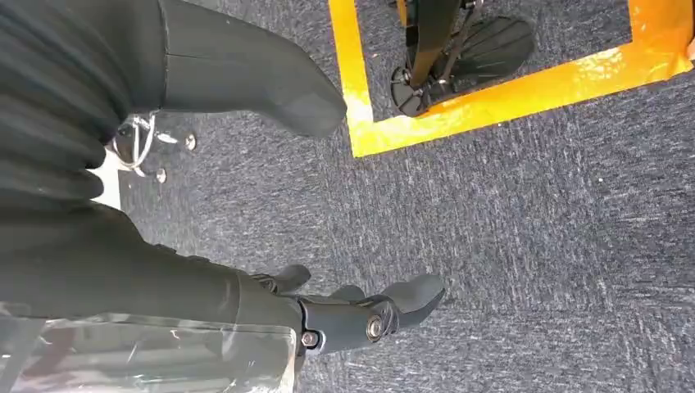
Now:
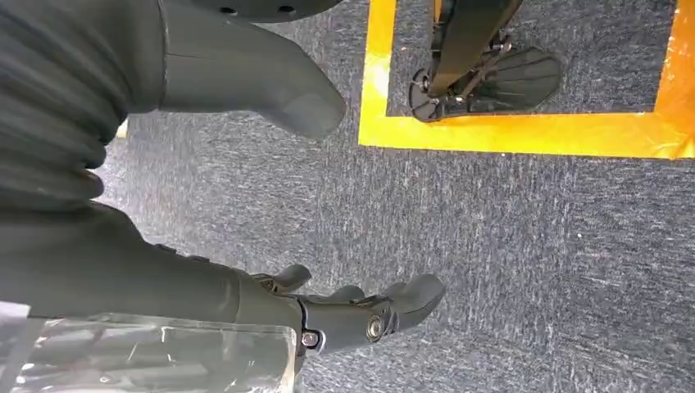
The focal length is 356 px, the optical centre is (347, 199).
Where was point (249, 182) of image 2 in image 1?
[254, 225]
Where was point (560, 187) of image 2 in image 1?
[566, 139]
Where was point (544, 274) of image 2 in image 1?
[577, 230]
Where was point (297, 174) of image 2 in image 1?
[299, 204]
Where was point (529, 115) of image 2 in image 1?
[514, 80]
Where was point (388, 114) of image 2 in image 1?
[375, 120]
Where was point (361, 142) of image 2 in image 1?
[356, 155]
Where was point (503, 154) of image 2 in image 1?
[499, 124]
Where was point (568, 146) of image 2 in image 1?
[561, 97]
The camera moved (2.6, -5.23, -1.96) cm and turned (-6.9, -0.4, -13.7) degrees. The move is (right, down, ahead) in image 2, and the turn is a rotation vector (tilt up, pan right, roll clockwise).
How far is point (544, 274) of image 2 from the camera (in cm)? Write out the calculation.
Same point in image 1: (577, 230)
Lens distortion: small
With the camera's turn undone = (577, 230) rotated by (6.9, 0.4, 13.7) degrees = (569, 241)
Disparity in y = 241 − 274 = -33 px
Pixels from centre = 241 − 199 = 42 px
Depth = (focal length × move down − pixels from centre × move ahead) / disparity = (356 × (-5.23) − 42 × (-1.96)) / (-33) = (-1861.88 − (-82.32)) / (-33) = -1779.56 / (-33) = 53.9 cm
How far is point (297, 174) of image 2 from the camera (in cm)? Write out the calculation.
Same point in image 1: (299, 204)
Lens distortion: small
With the camera's turn undone = (299, 204) rotated by (6.9, 0.4, 13.7) degrees = (306, 150)
Disparity in y = 150 − 174 = -24 px
Pixels from centre = 150 − 199 = -49 px
Depth = (focal length × move down − pixels from centre × move ahead) / disparity = (356 × (-5.23) − (-49) × (-1.96)) / (-24) = (-1861.88 − 96.04) / (-24) = -1957.92 / (-24) = 81.6 cm
